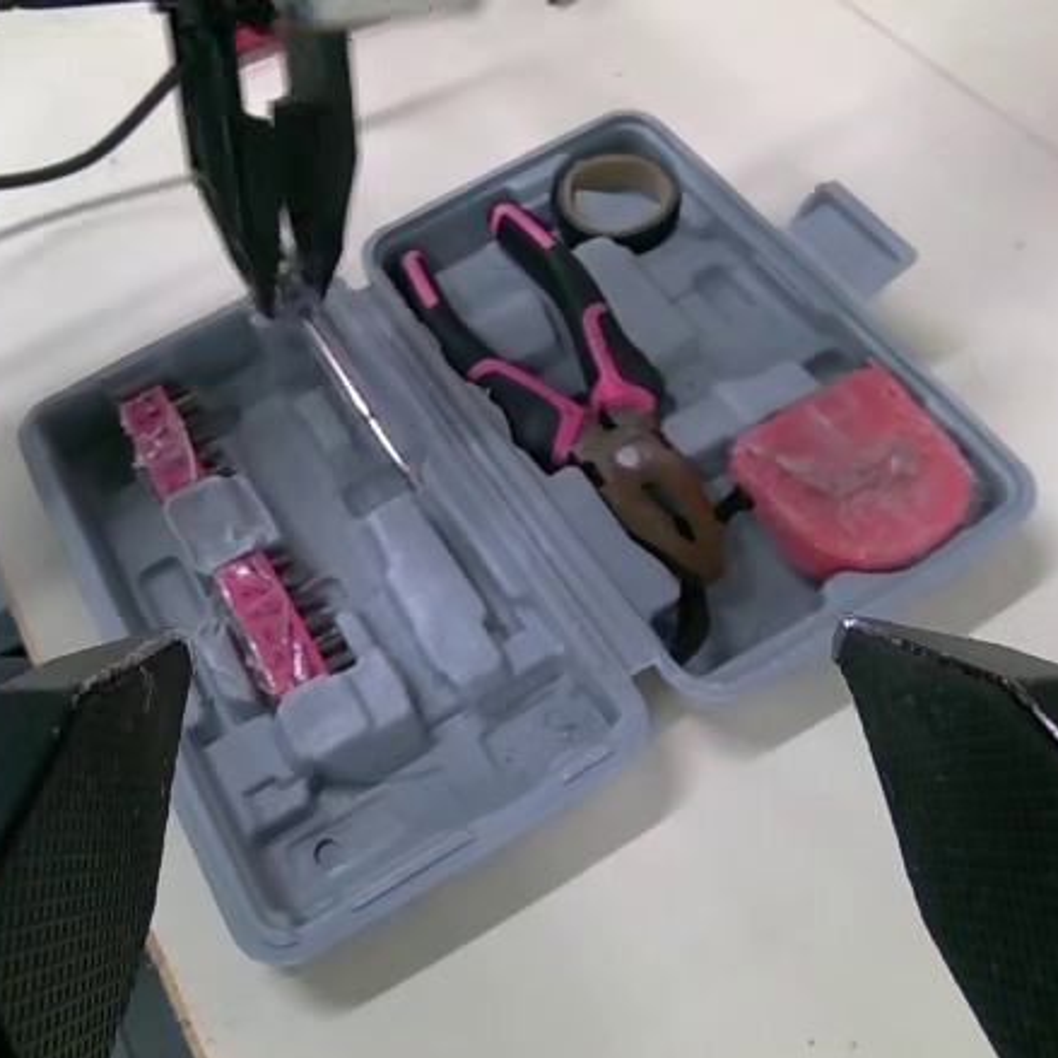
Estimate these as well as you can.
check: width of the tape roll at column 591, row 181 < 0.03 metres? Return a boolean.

false

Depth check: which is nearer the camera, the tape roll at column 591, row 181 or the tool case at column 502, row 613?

the tool case

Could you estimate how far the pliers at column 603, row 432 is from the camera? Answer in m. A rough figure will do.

0.29 metres

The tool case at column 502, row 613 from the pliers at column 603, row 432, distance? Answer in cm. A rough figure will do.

7 centimetres

